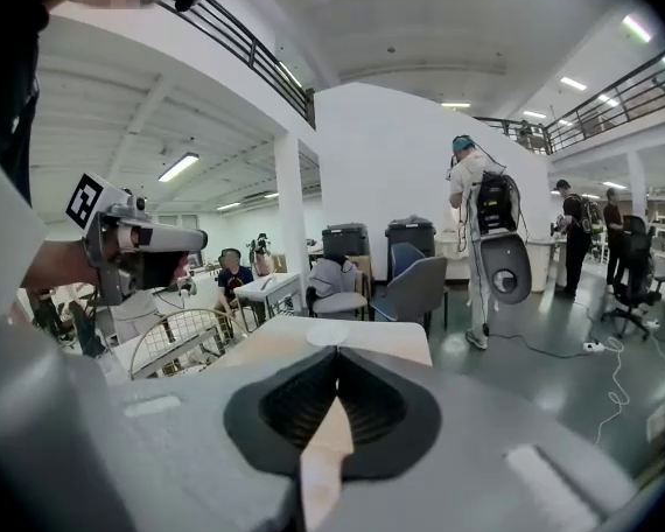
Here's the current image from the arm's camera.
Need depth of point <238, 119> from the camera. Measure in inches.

It's 68.1in away.

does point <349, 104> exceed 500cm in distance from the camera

No

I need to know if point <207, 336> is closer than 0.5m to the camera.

No

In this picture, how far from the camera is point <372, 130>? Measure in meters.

It's roughly 2.399m from the lens.

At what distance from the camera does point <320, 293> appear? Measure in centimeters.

It's roughly 152.4cm from the lens.

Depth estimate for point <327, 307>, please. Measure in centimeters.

I'd estimate 134.2cm.

